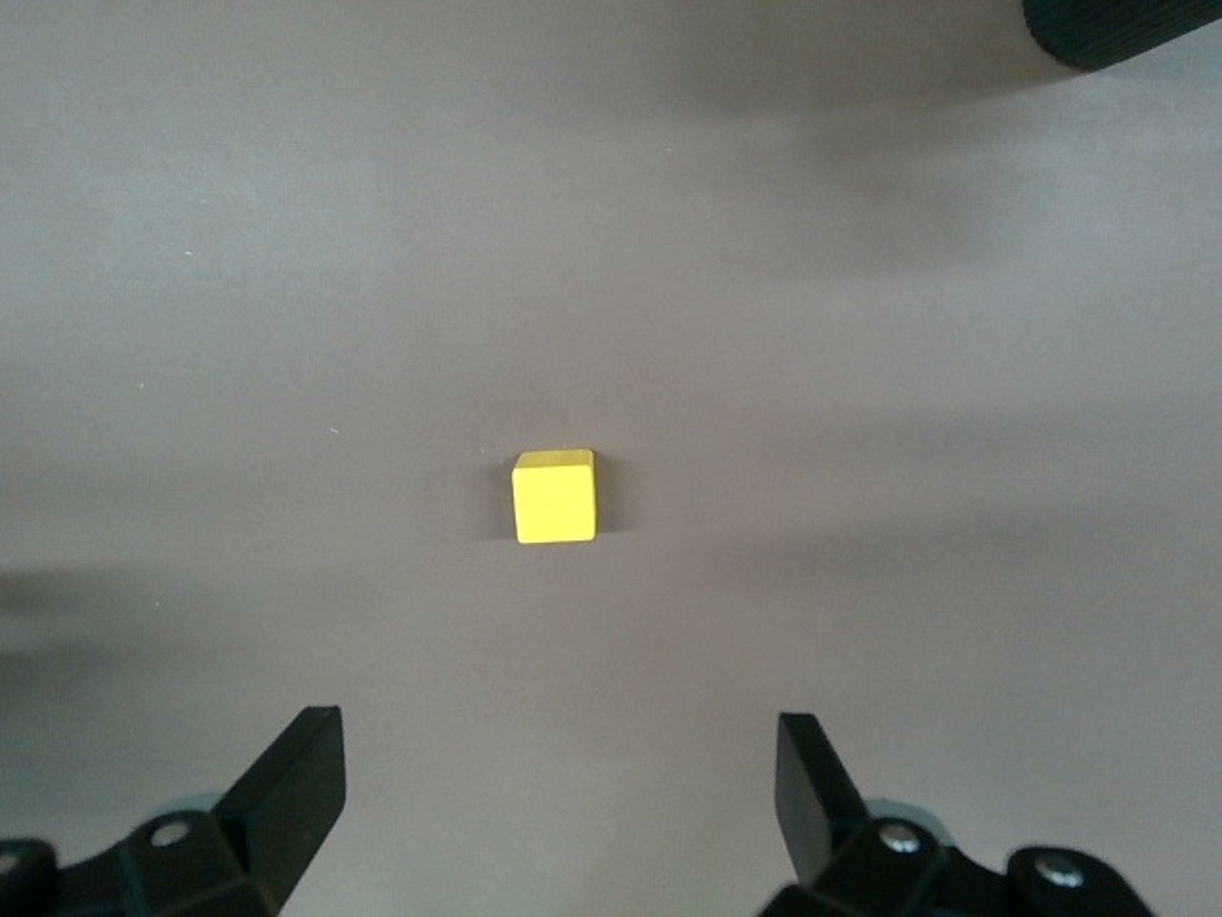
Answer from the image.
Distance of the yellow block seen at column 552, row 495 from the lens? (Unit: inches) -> 18.2
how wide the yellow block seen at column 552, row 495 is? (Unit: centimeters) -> 5.3
